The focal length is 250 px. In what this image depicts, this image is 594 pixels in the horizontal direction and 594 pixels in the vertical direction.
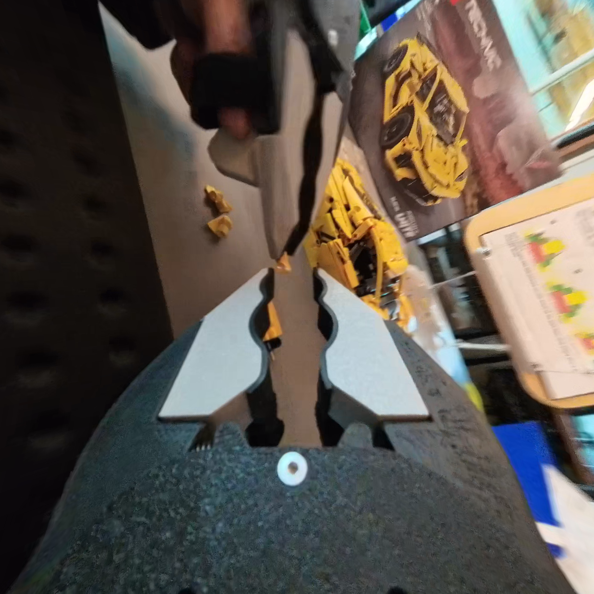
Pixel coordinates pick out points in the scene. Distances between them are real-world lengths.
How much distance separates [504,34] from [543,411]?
6.854ft

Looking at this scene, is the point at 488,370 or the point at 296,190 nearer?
the point at 296,190

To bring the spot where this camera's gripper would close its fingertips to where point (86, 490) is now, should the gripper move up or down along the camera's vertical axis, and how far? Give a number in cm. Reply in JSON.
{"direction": "down", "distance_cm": 5.4}

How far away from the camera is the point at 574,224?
39.7 cm

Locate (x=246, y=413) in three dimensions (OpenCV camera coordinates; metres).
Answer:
(-0.014, 0.033, 0.070)

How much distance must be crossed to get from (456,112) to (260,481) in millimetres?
612

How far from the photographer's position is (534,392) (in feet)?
1.308

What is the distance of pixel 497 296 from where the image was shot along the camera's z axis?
41.2 cm

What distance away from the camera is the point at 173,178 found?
172 mm

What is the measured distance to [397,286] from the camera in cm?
31.2

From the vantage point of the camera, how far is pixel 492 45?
40.3 centimetres

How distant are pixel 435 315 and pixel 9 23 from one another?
632mm

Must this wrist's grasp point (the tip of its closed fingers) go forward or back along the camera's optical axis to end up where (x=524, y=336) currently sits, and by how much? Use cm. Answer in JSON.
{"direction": "forward", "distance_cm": 24.0}

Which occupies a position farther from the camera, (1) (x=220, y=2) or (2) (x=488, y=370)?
(2) (x=488, y=370)

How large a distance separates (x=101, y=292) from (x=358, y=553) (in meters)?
0.122

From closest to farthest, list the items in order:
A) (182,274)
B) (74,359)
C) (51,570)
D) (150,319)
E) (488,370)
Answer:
(51,570)
(74,359)
(150,319)
(182,274)
(488,370)

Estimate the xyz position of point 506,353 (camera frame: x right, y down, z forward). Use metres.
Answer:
(1.424, 0.383, 1.693)

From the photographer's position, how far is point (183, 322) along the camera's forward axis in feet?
0.485

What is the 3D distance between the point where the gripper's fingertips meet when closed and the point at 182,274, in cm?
7.1

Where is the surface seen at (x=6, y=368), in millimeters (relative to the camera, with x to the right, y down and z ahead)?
(-94, 23, 80)

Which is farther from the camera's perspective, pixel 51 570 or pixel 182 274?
pixel 182 274

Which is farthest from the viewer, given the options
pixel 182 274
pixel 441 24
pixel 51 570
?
pixel 441 24

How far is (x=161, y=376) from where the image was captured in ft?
0.239

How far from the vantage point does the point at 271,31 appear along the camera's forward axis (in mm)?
98

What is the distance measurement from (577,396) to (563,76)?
14.001 ft

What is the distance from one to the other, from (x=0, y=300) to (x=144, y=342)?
4.7 cm

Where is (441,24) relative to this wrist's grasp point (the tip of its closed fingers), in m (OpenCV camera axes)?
(0.248, -0.451, 0.275)
